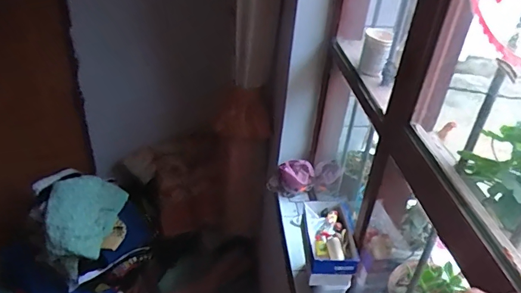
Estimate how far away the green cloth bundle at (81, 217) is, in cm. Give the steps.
Opposite edges: (47, 201), (127, 201)
Real size ≈ 29.7 cm
Size in the image = 127 - 47 = 80 px
Focal length ≈ 410 px
Depth = focal length × real size / size in the image = 410 × 29.7 / 80 = 152.2 cm
